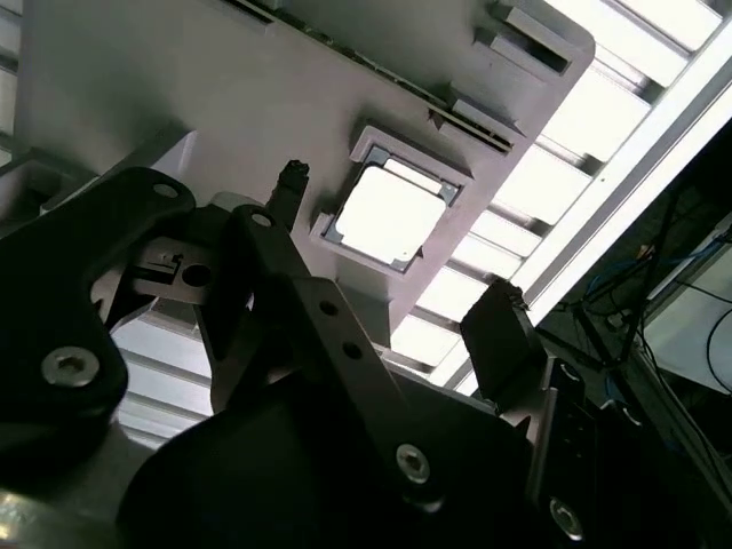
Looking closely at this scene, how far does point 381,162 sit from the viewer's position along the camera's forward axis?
20.4 centimetres

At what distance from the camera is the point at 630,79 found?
0.662 feet

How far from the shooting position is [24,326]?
6.0 centimetres

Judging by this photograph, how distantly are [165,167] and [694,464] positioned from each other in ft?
3.92

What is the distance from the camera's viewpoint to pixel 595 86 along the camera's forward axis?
0.665 feet

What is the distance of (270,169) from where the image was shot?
219 mm

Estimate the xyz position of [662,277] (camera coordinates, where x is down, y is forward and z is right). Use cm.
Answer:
(1.1, 99.5, 66.1)

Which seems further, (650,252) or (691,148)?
(650,252)

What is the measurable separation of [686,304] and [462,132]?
4.080ft

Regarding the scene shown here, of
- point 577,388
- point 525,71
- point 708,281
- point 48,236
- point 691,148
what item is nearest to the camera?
point 48,236

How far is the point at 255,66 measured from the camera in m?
0.19

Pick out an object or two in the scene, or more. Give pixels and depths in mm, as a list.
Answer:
- cpu (388,213): 215 mm

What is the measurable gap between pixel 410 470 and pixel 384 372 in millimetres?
19

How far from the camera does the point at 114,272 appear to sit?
0.08 m

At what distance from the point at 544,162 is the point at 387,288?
0.346 ft

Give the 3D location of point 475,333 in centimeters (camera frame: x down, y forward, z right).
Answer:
(1.9, 14.4, 3.5)

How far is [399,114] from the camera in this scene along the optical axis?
0.20 meters

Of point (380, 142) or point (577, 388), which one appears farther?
point (380, 142)
